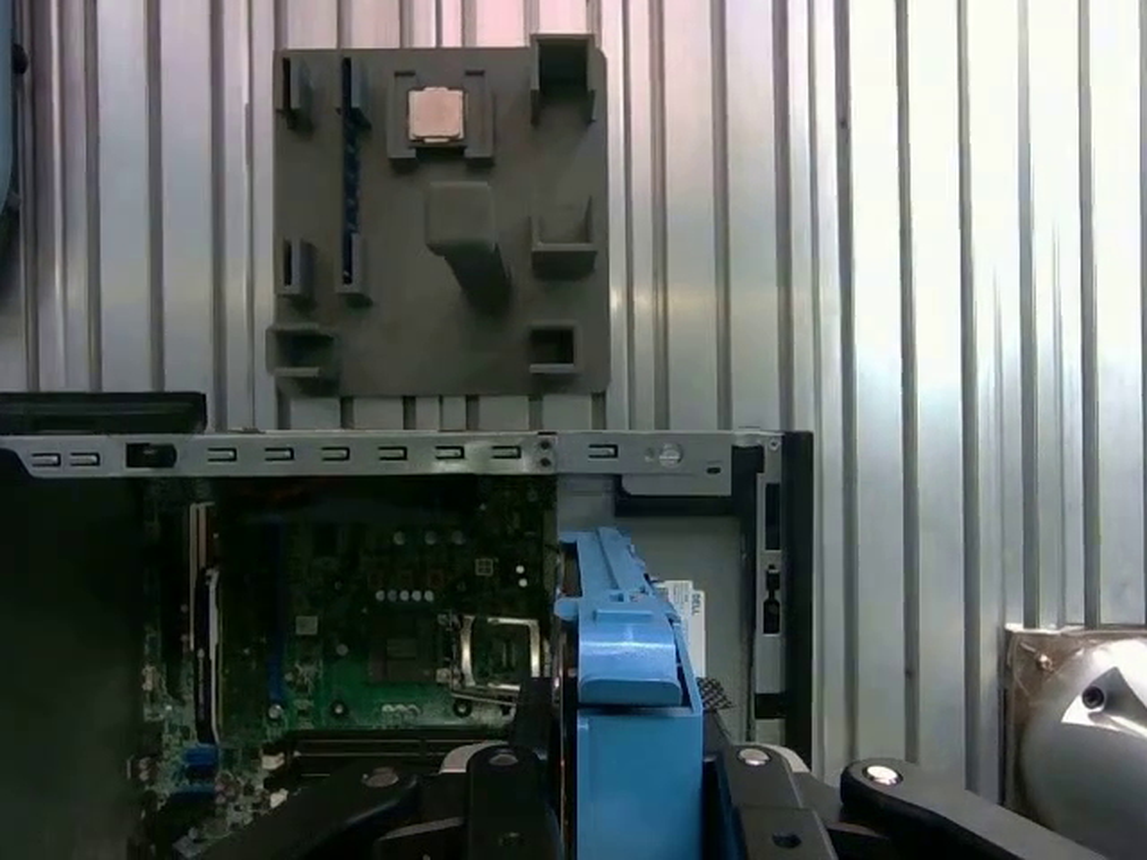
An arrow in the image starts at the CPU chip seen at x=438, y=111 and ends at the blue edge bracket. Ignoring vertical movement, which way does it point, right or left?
right
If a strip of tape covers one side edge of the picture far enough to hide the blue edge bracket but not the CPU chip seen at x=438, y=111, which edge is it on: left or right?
right
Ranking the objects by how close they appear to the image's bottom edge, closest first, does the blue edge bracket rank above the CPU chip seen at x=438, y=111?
yes
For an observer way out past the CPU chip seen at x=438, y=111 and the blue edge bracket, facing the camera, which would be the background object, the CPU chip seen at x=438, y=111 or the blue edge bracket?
the blue edge bracket
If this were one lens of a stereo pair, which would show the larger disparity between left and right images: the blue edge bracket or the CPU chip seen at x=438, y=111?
the blue edge bracket
